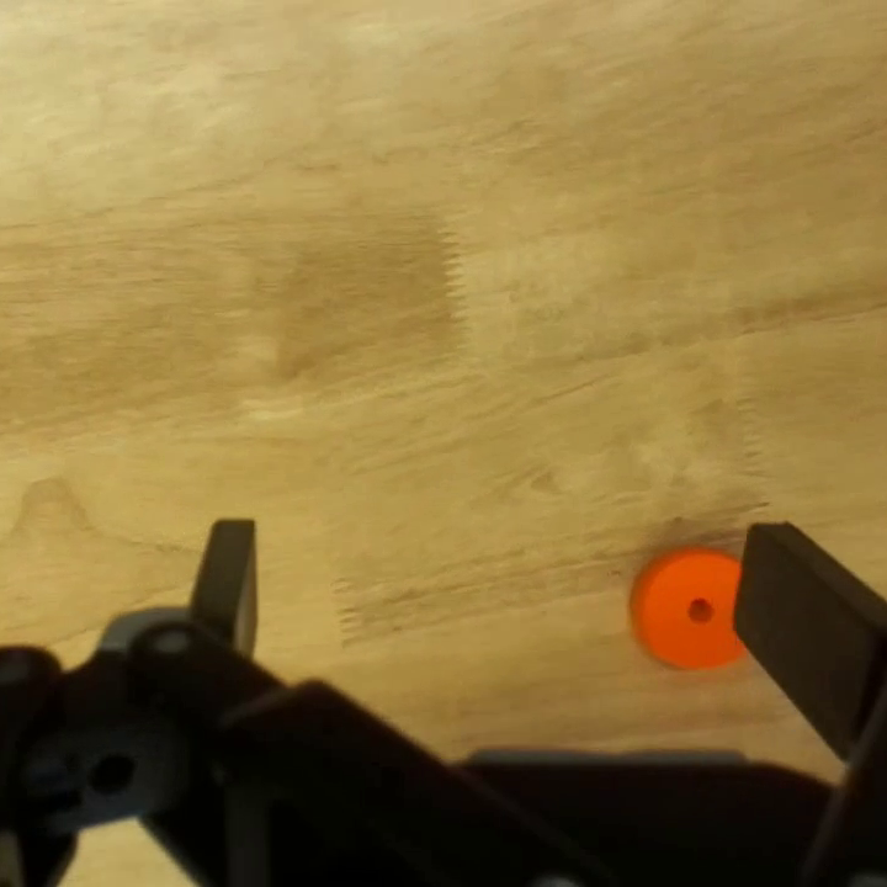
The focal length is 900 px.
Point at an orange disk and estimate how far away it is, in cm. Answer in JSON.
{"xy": [686, 587], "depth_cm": 27.2}
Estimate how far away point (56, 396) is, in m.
0.281
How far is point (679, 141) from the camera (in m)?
0.269
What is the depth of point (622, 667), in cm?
28.4
